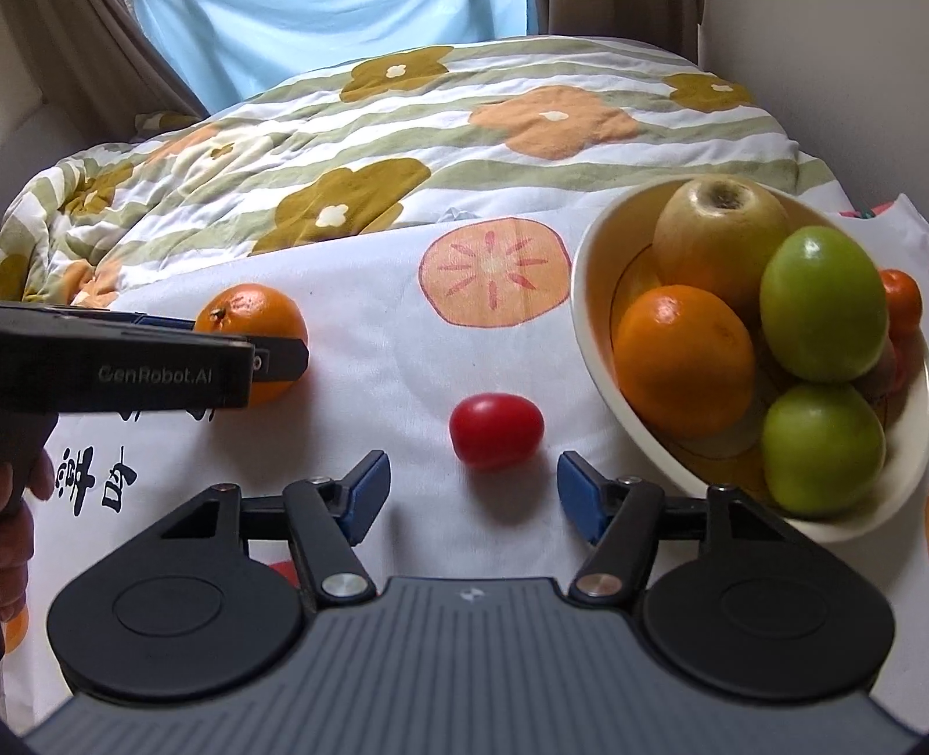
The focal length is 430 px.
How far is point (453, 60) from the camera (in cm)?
84.5
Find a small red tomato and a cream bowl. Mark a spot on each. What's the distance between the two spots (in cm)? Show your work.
Small red tomato: pixel (496, 430), depth: about 15.7 cm
Cream bowl: pixel (592, 326), depth: about 16.1 cm
Offset in the image plane: about 5.4 cm
Depth offset = 16.1 - 15.7 = 0.4 cm
Distance = sqrt(offset in the image plane^2 + depth offset^2) = sqrt(5.4^2 + 0.4^2) = 5.4 cm
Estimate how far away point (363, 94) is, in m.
0.836
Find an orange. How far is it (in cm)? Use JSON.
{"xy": [255, 314], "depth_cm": 17.6}
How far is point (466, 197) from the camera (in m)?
0.546
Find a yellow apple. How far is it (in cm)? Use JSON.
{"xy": [720, 233], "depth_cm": 14.7}
